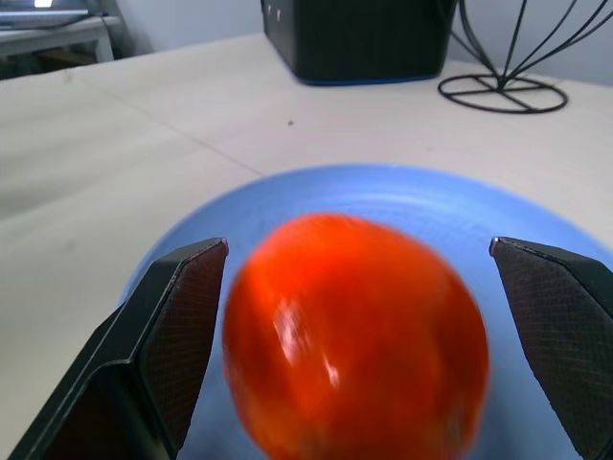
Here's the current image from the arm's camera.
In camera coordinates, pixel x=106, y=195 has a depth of 25.9 cm.
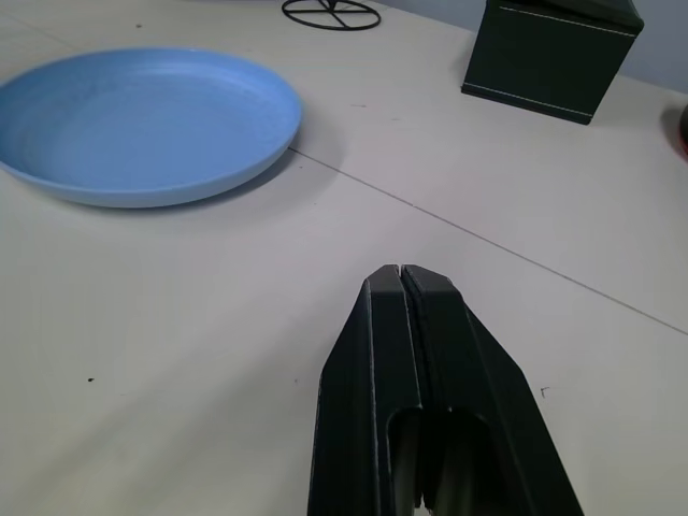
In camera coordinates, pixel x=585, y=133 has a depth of 38.7 cm.
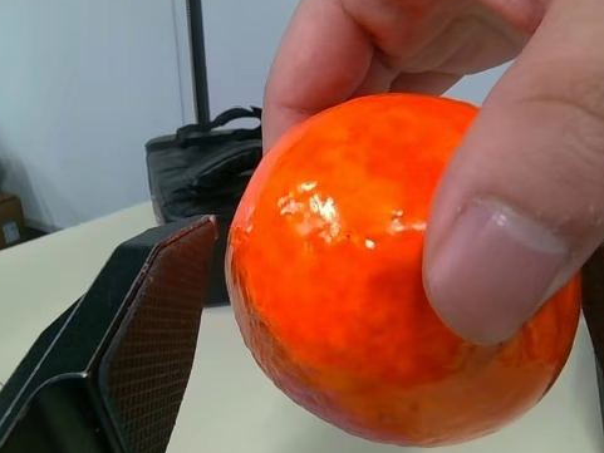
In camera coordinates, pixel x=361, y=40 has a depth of 12.2 cm.
